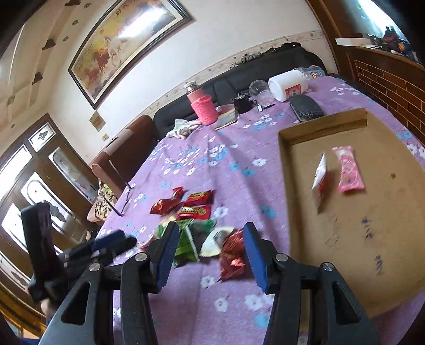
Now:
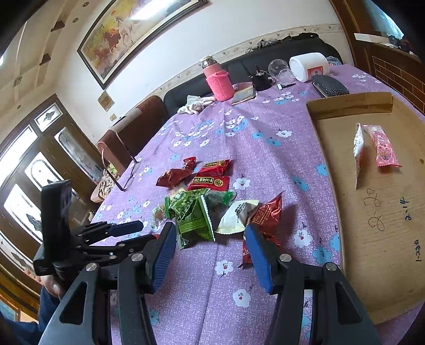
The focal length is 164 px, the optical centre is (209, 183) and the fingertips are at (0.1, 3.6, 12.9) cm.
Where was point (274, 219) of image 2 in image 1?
[240, 246]
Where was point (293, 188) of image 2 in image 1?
[260, 216]
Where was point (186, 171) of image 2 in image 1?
[175, 201]
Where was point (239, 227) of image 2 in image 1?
[216, 250]
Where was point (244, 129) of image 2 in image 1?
[224, 158]
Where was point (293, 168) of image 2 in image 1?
[263, 197]
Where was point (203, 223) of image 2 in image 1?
[190, 248]
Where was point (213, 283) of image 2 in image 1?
[199, 294]
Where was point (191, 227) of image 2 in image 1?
[181, 251]
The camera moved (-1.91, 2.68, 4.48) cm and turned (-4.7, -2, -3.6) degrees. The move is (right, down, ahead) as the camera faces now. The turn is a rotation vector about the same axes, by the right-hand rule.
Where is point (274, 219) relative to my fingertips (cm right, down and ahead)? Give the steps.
Match in image 1: (240, 246)
Lens distortion: too large to triangulate
Depth ~ 13.2 cm
Right of the camera ~ 5.6 cm
Down from the camera ~ 3.2 cm
Offset = (right, down, depth) - fingertips = (5.6, 3.2, 13.2) - (0.1, 3.6, 12.9) = (5.5, -0.4, 0.3) cm
Between the fingers? no
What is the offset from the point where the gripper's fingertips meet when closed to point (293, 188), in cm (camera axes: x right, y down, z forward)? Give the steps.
Match in image 1: (260, 216)
Lens distortion: too large to triangulate
Depth ~ 16.0 cm
Right of the camera ~ 9.0 cm
Down from the camera ~ 0.5 cm
Offset = (right, down, depth) - fingertips = (9.0, 0.5, 16.0) - (0.1, 3.6, 12.9) = (8.9, -3.1, 3.1) cm
Between the fingers? no
